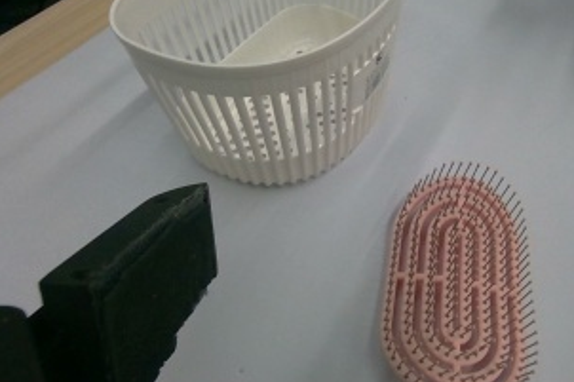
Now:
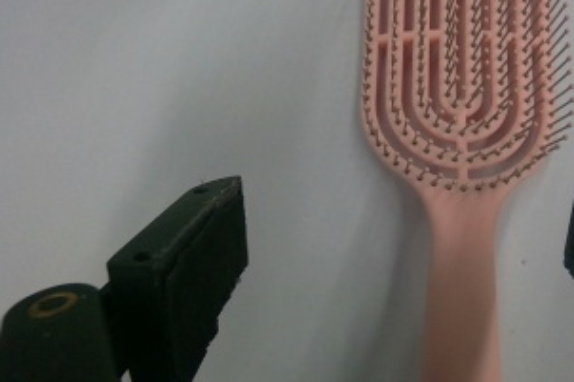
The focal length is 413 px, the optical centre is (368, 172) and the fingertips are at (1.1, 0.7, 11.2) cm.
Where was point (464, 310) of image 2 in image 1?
out of view
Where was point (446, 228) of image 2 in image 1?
out of view
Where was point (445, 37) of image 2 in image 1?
[447, 281]
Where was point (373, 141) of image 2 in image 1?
[388, 355]
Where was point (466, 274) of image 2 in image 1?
out of view
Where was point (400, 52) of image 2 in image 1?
[413, 288]
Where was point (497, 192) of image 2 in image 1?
out of view
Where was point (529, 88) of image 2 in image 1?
[506, 328]
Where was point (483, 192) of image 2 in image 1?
out of view
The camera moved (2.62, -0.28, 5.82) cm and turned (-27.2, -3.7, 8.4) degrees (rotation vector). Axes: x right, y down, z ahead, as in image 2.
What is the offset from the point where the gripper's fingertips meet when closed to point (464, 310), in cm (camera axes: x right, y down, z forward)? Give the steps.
Match in image 1: out of view, so can't triangulate
Depth ≈ 12.8 cm
Right of the camera = (x - centre x) × depth / focal length = (464 - 368) × 12.8 / 413 = 3.0 cm
Down from the camera = (y - centre y) × depth / focal length = (310 - 172) × 12.8 / 413 = 4.3 cm
Offset = (right, down, depth) - fingertips = (3.0, 4.3, 12.8) - (1.1, 0.7, 11.2) = (1.9, 3.6, 1.6) cm
Would the fingertips close on that exact spot? no
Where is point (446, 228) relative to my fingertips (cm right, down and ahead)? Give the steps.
Match in image 1: out of view, so can't triangulate
Depth ≈ 13.2 cm
Right of the camera = (x - centre x) × depth / focal length = (446 - 368) × 13.2 / 413 = 2.5 cm
Down from the camera = (y - centre y) × depth / focal length = (228 - 172) × 13.2 / 413 = 1.8 cm
Offset = (right, down, depth) - fingertips = (2.5, 1.8, 13.2) - (1.1, 0.7, 11.2) = (1.4, 1.1, 2.0) cm
Would the fingertips close on that exact spot? no
